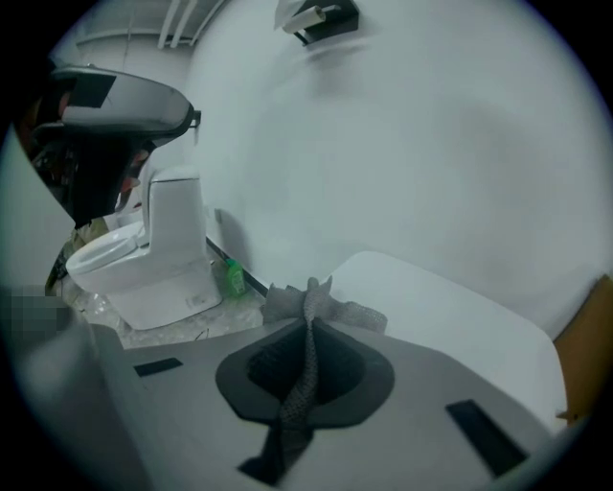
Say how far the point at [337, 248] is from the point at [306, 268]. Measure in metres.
0.148
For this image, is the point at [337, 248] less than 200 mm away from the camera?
no
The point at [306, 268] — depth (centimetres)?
48.7
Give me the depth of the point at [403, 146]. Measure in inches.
8.5
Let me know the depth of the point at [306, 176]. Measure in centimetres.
37.6
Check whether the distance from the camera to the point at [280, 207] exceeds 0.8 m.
no
